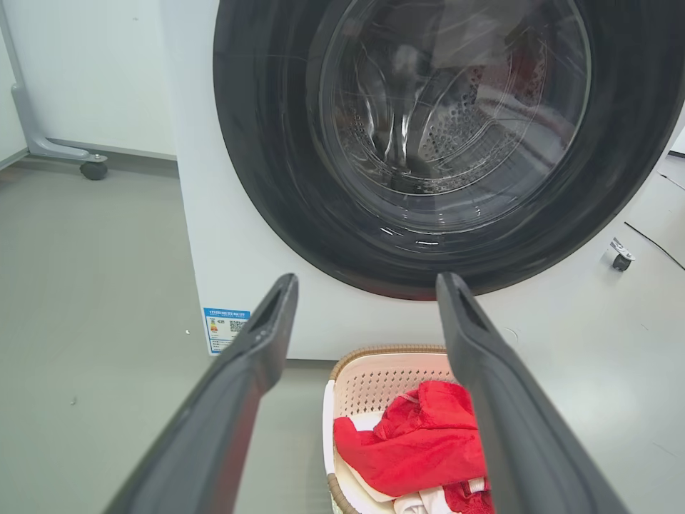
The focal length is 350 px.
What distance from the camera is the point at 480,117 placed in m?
0.43

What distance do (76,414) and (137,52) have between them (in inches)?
36.54

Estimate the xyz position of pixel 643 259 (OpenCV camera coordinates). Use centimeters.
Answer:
(119.2, 0.7, 126.5)

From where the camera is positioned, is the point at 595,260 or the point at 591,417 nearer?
the point at 595,260

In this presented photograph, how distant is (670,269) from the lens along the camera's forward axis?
1.24 m

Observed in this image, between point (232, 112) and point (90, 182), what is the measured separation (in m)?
0.97

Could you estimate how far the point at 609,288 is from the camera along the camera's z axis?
1.08 m

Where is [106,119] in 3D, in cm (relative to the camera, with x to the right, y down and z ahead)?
(-71.5, -41.8, 110.2)

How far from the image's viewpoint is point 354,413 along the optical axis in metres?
0.55

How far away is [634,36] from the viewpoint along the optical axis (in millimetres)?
316

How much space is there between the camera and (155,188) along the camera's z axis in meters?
1.12

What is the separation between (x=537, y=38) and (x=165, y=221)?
933 mm

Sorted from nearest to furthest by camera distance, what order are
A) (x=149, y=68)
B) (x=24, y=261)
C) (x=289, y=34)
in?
(x=289, y=34) → (x=24, y=261) → (x=149, y=68)

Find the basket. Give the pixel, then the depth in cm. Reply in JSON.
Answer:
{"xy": [374, 375], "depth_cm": 53.5}

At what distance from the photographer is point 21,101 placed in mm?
1011

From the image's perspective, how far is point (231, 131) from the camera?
383 mm

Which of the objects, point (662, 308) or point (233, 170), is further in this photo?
point (662, 308)

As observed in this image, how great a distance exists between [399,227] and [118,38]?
1.00 metres
